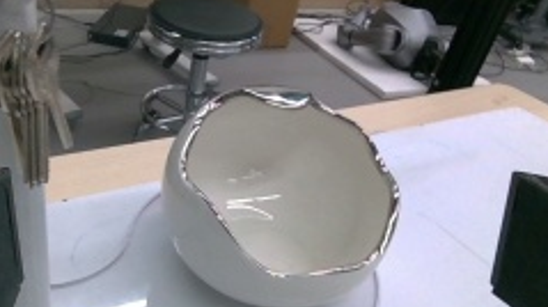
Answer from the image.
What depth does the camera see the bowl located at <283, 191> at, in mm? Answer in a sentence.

The distance from the camera to the bowl located at <283, 191> is 341mm.

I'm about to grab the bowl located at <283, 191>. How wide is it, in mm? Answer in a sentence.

The width of the bowl located at <283, 191> is 125mm.

